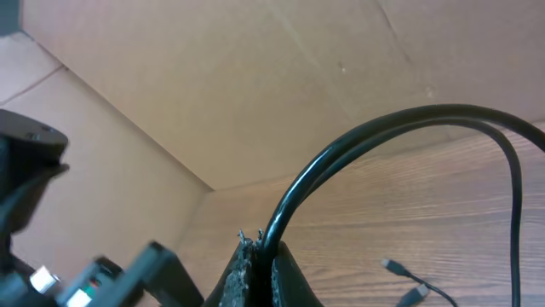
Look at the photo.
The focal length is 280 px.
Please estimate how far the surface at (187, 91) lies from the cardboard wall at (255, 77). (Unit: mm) 207mm
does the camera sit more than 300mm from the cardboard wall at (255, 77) yes
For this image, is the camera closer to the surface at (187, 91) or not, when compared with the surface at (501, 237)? no
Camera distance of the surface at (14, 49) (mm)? 827mm
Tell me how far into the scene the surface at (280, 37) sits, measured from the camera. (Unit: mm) 485mm
